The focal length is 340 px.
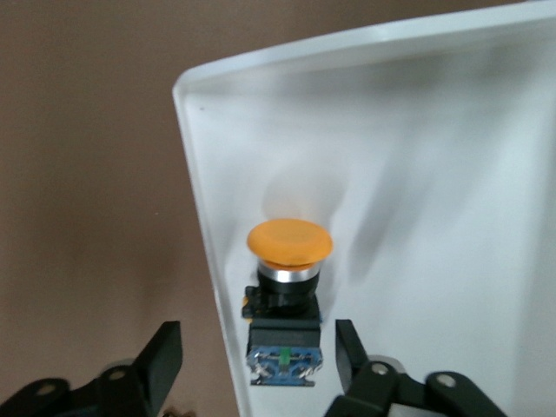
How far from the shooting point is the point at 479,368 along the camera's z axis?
0.707ft

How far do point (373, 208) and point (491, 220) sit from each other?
0.220 ft

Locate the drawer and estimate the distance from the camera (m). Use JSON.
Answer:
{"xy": [433, 174], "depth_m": 0.172}

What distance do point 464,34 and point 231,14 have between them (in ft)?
0.89

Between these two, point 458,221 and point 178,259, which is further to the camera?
point 178,259

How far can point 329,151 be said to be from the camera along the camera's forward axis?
166 millimetres

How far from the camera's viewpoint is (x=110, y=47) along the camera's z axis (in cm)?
33.9

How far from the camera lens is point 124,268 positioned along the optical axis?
0.41 meters

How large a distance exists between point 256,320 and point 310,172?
2.99 inches

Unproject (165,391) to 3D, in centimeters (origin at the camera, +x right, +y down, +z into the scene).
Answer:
(-4.5, 7.1, 13.1)

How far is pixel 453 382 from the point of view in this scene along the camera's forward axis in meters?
0.10

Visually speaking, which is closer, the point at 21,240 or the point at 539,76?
the point at 539,76

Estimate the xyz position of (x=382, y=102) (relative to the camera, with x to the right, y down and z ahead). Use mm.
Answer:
(49, -51, 160)

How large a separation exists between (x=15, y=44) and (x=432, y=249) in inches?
16.62

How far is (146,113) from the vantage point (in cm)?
36.1

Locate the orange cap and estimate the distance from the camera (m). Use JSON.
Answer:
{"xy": [289, 242], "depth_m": 0.153}

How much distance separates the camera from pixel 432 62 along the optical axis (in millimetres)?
153

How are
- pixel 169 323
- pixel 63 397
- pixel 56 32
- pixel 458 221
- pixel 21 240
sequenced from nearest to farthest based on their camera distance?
pixel 63 397
pixel 169 323
pixel 458 221
pixel 56 32
pixel 21 240

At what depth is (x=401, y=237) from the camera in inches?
7.19
